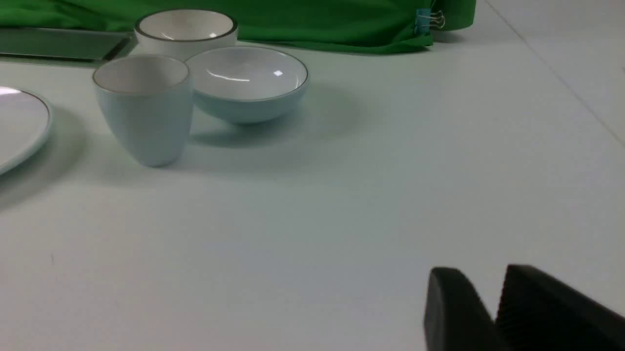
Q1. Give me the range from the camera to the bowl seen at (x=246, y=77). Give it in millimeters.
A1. 506mm.

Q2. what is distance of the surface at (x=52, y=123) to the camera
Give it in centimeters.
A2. 40cm.

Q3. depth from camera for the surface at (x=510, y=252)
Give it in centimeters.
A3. 32cm.

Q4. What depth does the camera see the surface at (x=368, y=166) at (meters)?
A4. 0.40m.

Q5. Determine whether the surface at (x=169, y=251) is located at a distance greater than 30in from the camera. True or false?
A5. False.

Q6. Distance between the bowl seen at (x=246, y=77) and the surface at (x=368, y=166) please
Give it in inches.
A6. 8in.

